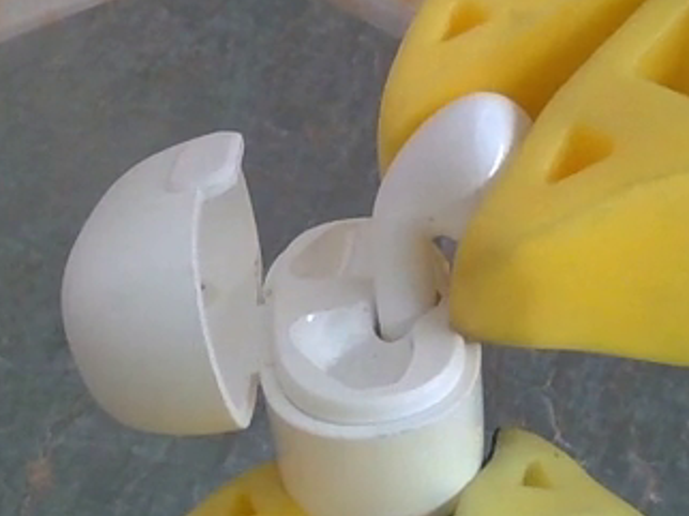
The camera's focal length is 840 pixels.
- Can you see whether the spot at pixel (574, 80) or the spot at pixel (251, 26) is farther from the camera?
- the spot at pixel (251, 26)
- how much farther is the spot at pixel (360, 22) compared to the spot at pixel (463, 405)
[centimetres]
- approximately 80.1 centimeters
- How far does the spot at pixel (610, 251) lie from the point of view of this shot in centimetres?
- approximately 7.3 centimeters
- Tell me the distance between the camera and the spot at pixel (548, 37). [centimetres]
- approximately 8.2 centimeters
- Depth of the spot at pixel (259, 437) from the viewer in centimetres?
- approximately 50.3 centimeters
